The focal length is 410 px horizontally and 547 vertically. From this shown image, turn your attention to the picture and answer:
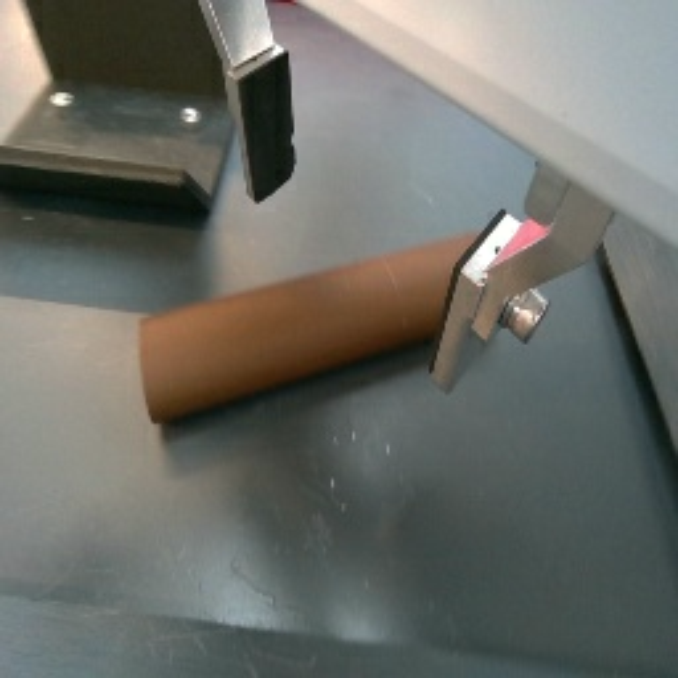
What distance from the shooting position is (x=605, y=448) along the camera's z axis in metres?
0.167

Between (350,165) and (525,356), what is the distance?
127 mm

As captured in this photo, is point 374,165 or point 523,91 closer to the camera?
point 523,91

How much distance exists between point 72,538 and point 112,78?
0.691 ft

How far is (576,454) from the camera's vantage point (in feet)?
0.542

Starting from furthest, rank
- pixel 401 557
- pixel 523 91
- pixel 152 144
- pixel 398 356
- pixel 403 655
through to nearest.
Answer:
pixel 152 144, pixel 398 356, pixel 401 557, pixel 403 655, pixel 523 91

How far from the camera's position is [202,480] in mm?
152

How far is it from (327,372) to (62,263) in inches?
5.26

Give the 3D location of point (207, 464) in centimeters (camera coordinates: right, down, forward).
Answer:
(-4.6, 3.5, 15.5)

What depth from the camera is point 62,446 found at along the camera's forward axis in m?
0.154

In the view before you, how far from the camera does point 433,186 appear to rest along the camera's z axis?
0.239 meters

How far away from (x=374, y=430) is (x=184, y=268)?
108mm

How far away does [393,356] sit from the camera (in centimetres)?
18.2

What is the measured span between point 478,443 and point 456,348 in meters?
0.059

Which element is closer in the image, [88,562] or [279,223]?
[88,562]

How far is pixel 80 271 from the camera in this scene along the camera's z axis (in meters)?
0.194

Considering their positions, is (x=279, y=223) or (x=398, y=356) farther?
(x=279, y=223)

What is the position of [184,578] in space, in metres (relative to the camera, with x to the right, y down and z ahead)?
(-0.049, 0.060, 0.136)

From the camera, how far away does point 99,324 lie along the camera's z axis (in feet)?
0.593

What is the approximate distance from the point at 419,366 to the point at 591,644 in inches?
3.68

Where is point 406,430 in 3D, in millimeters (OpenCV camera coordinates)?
(30, 28, 166)

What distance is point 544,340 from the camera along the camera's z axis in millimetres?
191

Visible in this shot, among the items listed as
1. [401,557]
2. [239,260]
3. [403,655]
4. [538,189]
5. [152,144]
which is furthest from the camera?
[152,144]
